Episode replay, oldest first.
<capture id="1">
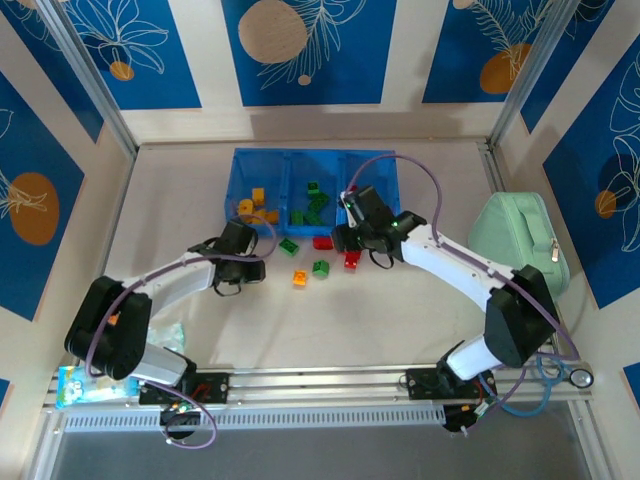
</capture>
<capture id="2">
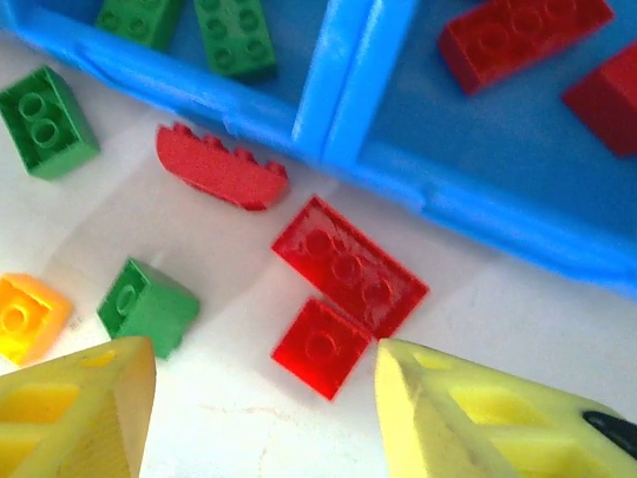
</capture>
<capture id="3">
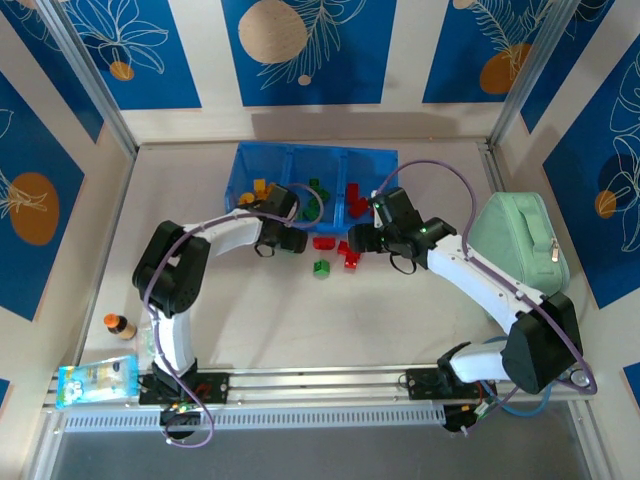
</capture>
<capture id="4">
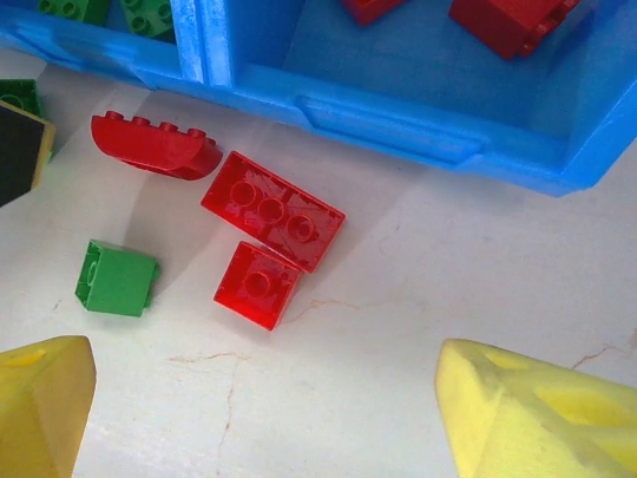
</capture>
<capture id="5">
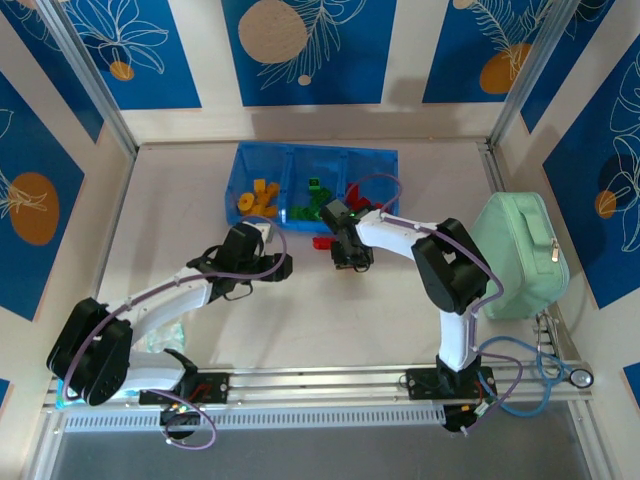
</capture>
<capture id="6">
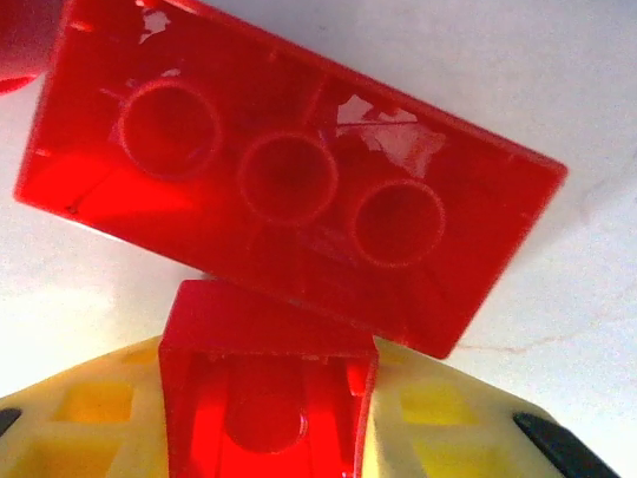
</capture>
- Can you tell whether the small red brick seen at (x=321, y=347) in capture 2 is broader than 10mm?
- Yes.
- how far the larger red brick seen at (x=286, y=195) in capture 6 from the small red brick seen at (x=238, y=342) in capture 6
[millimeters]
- The distance of the larger red brick seen at (x=286, y=195) in capture 6 from the small red brick seen at (x=238, y=342) in capture 6 is about 23mm.
